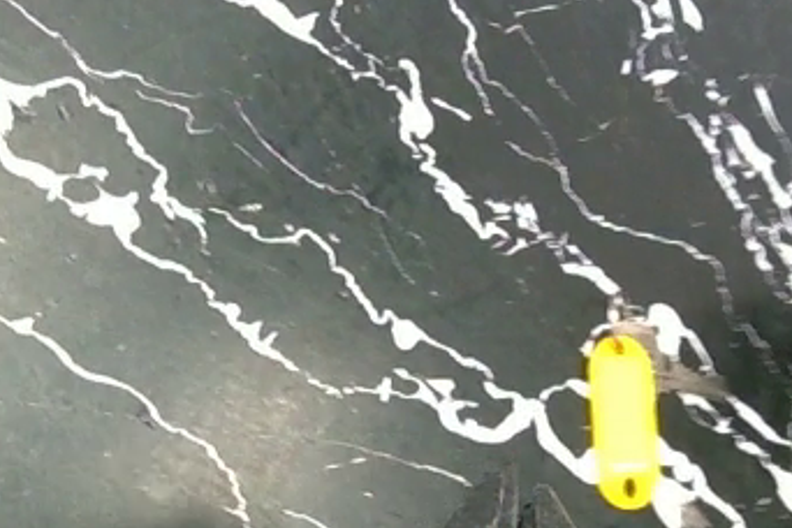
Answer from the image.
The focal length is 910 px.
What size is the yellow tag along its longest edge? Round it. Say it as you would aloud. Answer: Five centimetres.
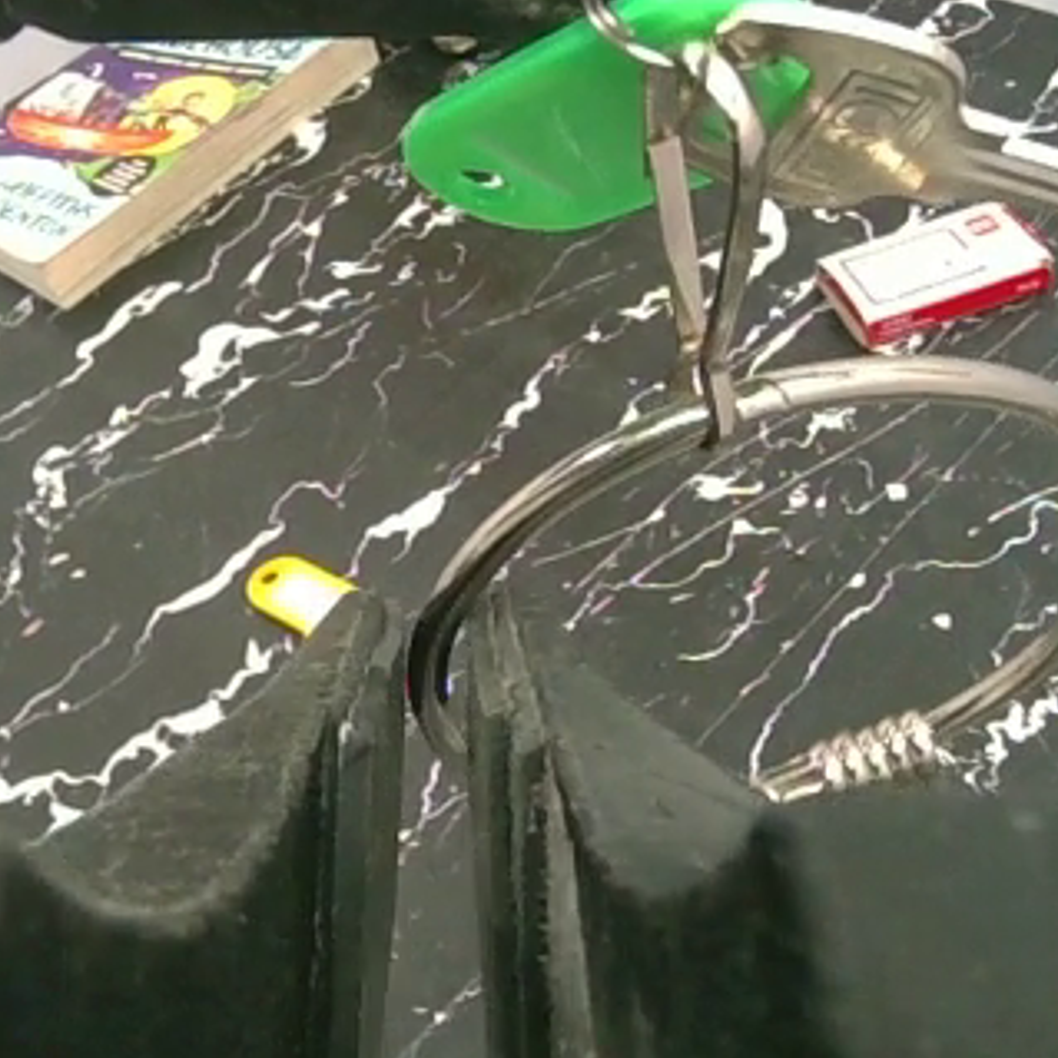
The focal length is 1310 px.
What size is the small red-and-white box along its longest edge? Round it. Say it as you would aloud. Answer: Seven centimetres.
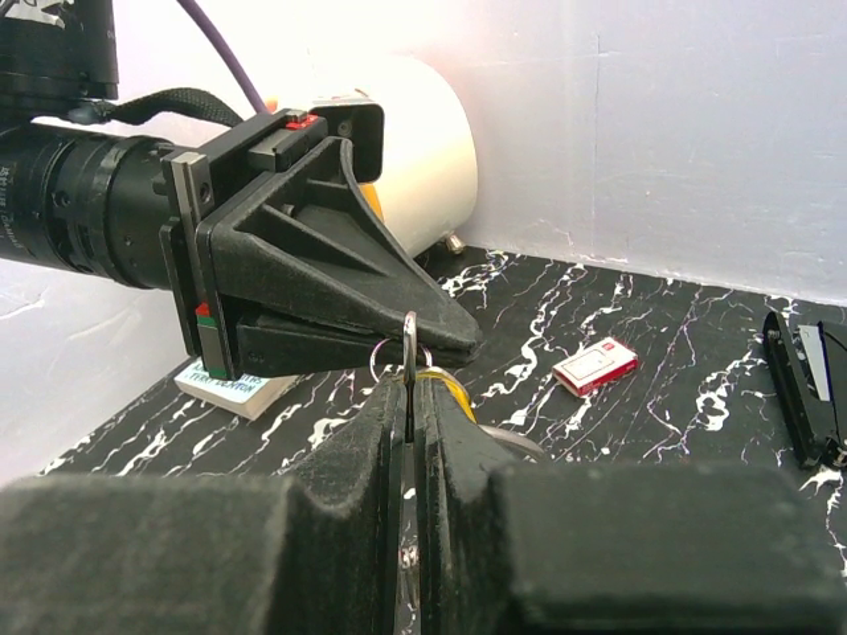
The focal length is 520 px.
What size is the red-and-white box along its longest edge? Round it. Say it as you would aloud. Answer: Seven centimetres.
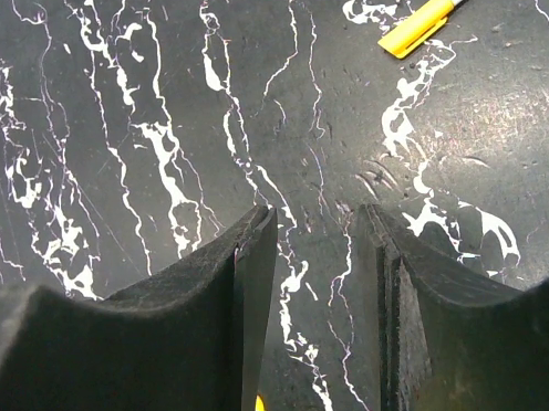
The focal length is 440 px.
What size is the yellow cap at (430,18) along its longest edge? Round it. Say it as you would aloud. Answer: Four centimetres.
